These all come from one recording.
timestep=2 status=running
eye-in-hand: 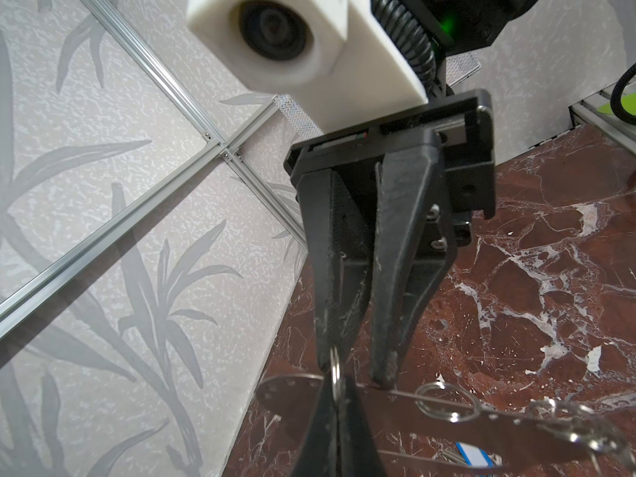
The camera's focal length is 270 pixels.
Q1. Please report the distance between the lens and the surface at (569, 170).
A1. roughly 40.7cm

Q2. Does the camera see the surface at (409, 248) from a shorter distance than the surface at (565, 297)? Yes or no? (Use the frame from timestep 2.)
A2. yes

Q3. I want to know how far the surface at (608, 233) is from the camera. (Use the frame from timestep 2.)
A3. roughly 30.9cm

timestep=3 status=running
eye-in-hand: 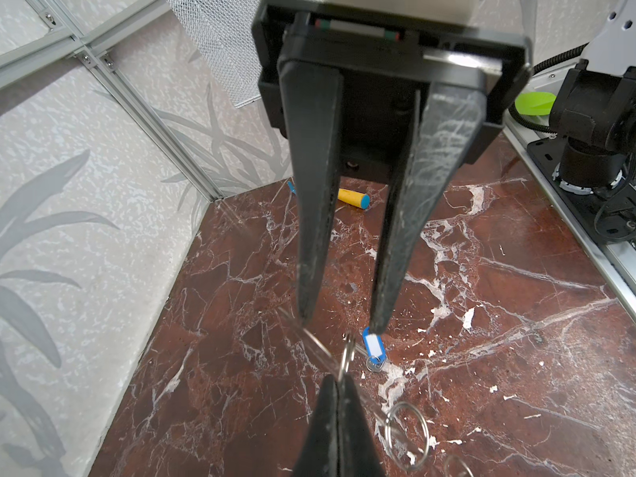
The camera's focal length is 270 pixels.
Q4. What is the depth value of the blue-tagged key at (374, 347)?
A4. roughly 34.0cm

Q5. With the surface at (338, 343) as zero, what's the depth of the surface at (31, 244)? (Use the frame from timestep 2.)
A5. roughly 33.7cm

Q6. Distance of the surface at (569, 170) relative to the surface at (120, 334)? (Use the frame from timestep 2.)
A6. roughly 79.6cm

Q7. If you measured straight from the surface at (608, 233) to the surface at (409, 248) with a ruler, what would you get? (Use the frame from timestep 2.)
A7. roughly 39.7cm

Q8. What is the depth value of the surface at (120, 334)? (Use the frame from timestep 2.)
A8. roughly 48.6cm

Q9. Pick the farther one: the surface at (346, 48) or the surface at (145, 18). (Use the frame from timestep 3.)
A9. the surface at (145, 18)

